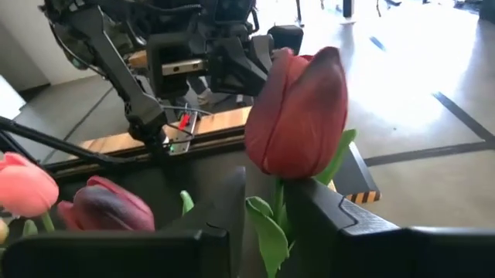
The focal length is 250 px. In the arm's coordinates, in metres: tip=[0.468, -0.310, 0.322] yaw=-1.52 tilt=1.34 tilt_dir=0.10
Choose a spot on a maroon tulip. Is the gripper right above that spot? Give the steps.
Maroon tulip: at (298, 116)
Going straight down, the gripper lands at: (270, 180)
Offset right in the image ≈ 0.014 m
Offset up in the image ≈ -0.003 m
Image right, in the arm's axes = (cos(yaw), sin(yaw)) = (cos(-1.52), sin(-1.52)) = (0.051, -0.999)
Image up, in the arm's axes = (-sin(yaw), cos(yaw)) = (0.999, 0.051)
Move = offset right × image right + offset up × image up = 0.014 × (0.051, -0.999) + (-0.003) × (0.999, 0.051) = (-0.002, -0.014) m
Goal = tip + move = (0.468, -0.310) + (-0.002, -0.014) = (0.466, -0.324) m
Length of the move = √((-0.002)² + (-0.014)²) = 0.014 m
Lined up (within 0.02 m)? 0.014 < 0.02, so yes
